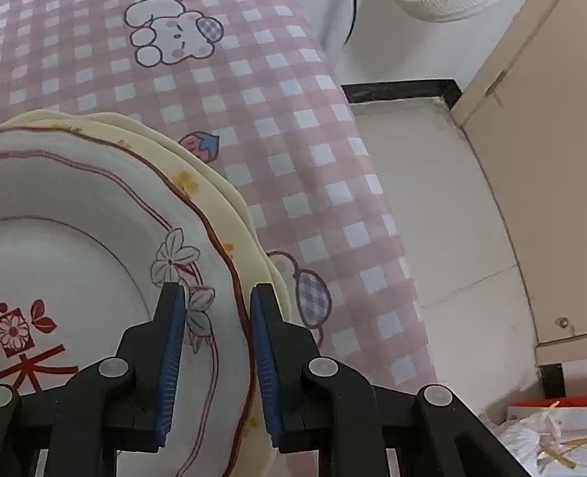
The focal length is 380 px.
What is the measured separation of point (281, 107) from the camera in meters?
0.210

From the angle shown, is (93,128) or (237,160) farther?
(237,160)

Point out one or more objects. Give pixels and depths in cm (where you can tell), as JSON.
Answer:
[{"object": "bag", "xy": [568, 436]}, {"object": "cream plates", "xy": [218, 196], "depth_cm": 11.9}, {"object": "white plate", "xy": [34, 221], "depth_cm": 12.3}]

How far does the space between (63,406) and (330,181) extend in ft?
0.550

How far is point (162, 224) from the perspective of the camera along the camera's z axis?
121 mm

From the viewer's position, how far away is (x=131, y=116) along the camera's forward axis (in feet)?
0.626

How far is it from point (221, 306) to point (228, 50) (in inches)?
6.93

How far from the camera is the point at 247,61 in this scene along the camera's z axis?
0.715 feet

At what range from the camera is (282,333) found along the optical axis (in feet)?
0.316

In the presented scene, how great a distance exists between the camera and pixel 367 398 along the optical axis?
0.075 m

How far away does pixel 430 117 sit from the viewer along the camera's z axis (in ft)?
3.886

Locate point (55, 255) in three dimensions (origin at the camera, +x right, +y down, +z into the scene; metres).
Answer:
(-0.090, 0.008, 0.124)

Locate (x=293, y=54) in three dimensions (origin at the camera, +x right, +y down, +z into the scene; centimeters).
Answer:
(0.4, -11.8, 22.6)

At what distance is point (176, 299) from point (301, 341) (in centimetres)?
3.7

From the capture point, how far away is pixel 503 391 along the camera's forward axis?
0.950 metres

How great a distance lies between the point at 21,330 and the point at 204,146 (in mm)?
130

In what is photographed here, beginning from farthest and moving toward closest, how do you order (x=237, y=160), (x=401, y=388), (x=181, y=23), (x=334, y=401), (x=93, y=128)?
(x=181, y=23)
(x=237, y=160)
(x=401, y=388)
(x=93, y=128)
(x=334, y=401)

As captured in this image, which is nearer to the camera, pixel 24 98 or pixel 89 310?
pixel 89 310
